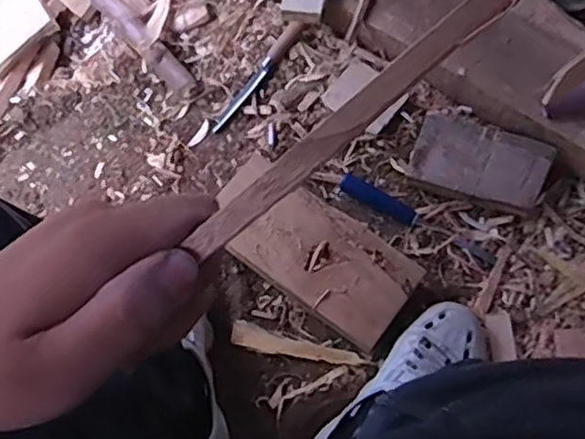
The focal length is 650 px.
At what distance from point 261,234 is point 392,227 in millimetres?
179

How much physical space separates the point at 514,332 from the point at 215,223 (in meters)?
0.656

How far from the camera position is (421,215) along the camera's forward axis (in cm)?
85.0

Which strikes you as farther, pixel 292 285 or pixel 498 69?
pixel 498 69

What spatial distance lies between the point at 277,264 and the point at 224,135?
22.1cm

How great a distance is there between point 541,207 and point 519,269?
0.088 metres

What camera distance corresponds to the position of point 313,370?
30.94 inches

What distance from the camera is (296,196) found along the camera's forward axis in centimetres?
80.8

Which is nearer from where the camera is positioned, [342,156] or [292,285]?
[292,285]

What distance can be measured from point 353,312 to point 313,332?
7.0 cm

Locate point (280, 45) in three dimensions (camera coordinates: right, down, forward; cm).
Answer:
(-1.6, -24.1, 91.1)

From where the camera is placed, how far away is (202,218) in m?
0.227

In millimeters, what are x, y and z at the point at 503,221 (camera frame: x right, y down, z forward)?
(278, 3, 846)

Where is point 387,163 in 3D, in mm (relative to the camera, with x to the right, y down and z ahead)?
(128, -74, 871)

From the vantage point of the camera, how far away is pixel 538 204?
2.739ft

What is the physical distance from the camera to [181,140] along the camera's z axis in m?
0.904

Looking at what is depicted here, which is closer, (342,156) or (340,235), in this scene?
(340,235)

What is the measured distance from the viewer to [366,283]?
763 mm

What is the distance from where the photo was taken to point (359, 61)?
0.900 m

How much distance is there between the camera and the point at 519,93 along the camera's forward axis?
2.784ft

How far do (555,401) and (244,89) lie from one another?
25.53 inches
